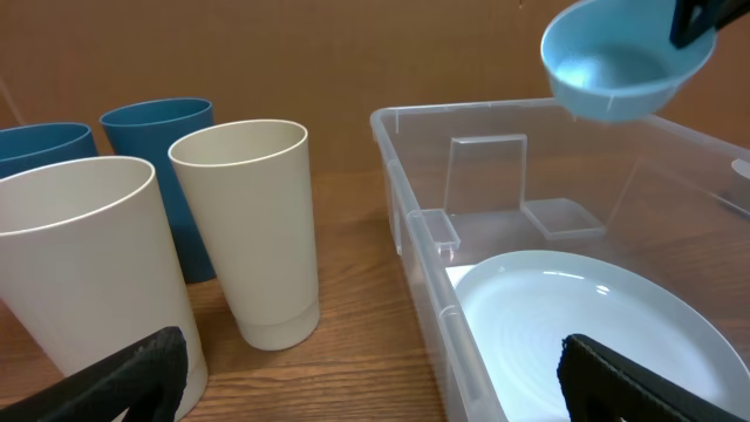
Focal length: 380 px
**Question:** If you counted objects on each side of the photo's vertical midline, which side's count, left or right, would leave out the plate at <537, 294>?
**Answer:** left

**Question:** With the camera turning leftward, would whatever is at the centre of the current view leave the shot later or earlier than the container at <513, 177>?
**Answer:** later

